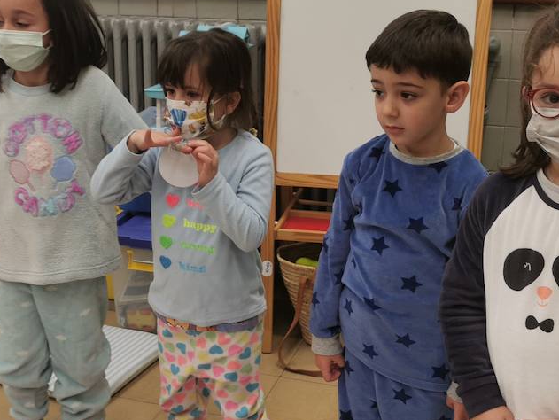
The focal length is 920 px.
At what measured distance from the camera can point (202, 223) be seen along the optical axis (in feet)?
6.19

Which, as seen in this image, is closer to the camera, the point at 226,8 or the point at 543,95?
the point at 543,95

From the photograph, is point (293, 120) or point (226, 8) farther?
point (226, 8)

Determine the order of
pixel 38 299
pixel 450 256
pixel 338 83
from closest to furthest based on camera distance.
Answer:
pixel 450 256, pixel 38 299, pixel 338 83

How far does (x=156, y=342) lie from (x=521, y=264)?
190 centimetres

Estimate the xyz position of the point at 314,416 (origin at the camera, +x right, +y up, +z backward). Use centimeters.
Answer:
(10, -60, -266)

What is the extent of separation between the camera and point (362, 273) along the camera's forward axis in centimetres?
174

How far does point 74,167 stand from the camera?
2050 mm

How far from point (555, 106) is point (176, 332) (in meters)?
1.00

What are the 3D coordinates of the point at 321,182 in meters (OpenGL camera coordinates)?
(0.13, 0.08, -2.85)

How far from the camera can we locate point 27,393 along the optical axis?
226 centimetres

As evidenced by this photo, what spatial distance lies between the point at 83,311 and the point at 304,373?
0.98 m

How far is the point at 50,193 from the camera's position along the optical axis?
2.05 metres

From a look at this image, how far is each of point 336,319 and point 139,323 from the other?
4.96 feet

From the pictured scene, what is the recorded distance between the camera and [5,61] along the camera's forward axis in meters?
2.00

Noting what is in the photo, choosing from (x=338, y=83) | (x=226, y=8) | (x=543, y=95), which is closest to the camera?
(x=543, y=95)

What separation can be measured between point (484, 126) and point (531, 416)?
190 centimetres

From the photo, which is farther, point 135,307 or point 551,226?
point 135,307

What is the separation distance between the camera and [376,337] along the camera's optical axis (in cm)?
173

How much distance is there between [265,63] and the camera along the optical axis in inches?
117

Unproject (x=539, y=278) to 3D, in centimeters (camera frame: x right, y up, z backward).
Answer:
(39, -10, -137)

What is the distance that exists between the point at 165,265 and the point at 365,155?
1.69 ft

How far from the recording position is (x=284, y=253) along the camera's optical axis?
3.26 metres
